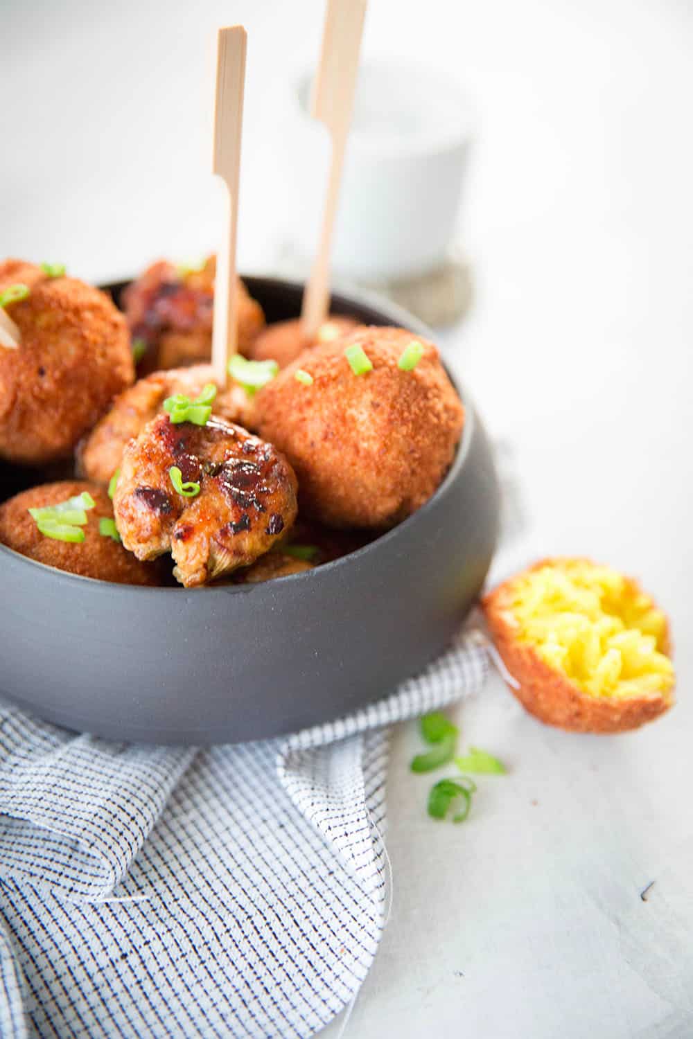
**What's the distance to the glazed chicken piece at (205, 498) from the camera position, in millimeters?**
About 315 mm.

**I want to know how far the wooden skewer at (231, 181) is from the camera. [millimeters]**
Looks like 331 mm.

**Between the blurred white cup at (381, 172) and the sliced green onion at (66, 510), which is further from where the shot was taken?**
the blurred white cup

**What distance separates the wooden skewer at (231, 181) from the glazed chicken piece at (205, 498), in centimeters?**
Looks like 7.7 cm.

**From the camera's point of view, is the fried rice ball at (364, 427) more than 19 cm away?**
yep

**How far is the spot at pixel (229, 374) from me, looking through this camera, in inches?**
The camera is 14.1 in from the spot at pixel (229, 374).

